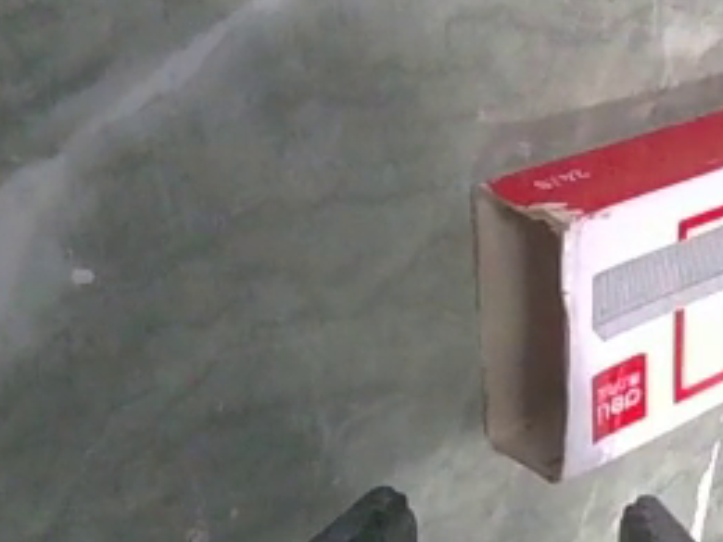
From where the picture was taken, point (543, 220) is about 14.1cm away.
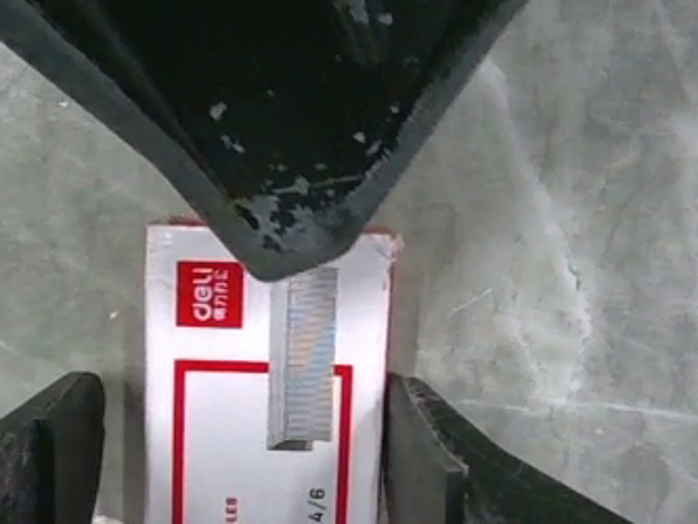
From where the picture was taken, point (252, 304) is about 13.5cm away.
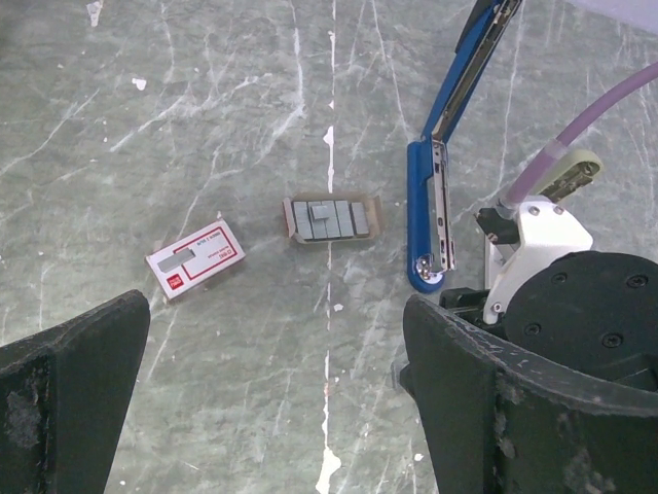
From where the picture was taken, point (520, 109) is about 54.4cm away.
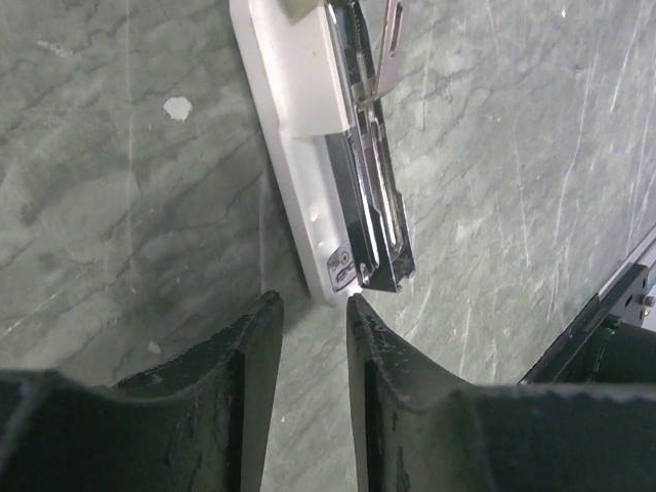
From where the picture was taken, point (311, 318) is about 16.6cm away.
